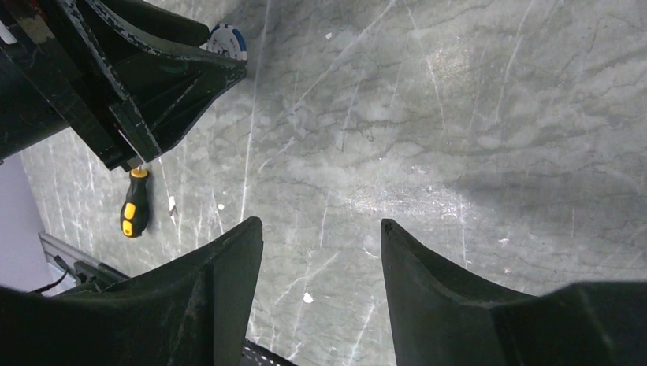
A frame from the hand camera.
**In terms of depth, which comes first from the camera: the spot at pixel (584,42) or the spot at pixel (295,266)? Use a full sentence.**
Between the spot at pixel (584,42) and the spot at pixel (295,266), the one more in the foreground is the spot at pixel (584,42).

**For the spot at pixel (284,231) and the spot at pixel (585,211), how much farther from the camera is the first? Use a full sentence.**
The extra depth of the spot at pixel (284,231) over the spot at pixel (585,211) is 4.6 inches.

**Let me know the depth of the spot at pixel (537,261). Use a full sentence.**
From where the picture was taken, the spot at pixel (537,261) is about 6.0 inches away.

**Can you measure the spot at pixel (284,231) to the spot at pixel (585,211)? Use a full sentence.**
Between the spot at pixel (284,231) and the spot at pixel (585,211), the distance is 7.2 inches.

